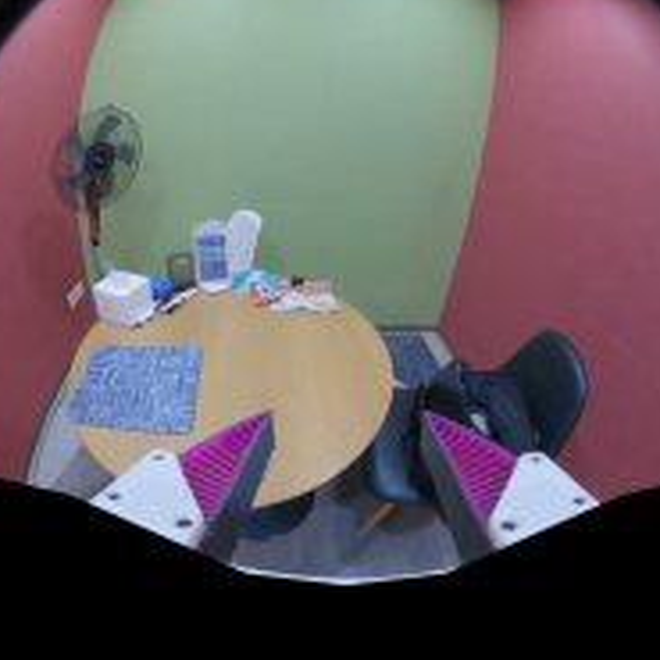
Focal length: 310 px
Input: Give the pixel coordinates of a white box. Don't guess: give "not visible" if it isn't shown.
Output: 119,297
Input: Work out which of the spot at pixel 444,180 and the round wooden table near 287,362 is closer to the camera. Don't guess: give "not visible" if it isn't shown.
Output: the round wooden table near 287,362
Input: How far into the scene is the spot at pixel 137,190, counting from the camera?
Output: 1328 mm
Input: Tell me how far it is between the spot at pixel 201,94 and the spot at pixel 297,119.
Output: 528 mm
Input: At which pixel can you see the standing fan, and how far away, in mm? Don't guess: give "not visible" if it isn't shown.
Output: 98,162, 809 mm
